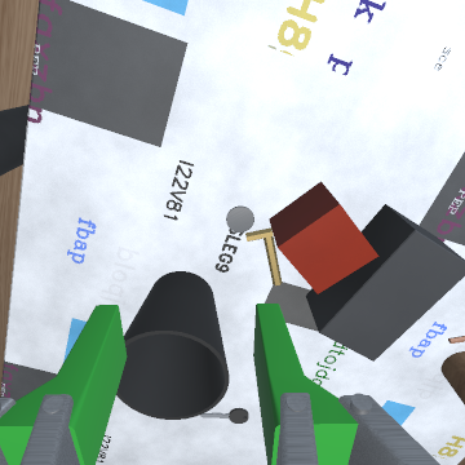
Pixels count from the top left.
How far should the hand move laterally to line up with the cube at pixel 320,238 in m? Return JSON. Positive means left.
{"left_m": -0.083}

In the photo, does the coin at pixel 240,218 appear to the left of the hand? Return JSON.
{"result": false}

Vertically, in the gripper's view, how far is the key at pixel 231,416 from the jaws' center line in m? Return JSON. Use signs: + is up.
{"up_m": -0.274}

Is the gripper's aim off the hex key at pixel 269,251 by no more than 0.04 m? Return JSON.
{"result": false}

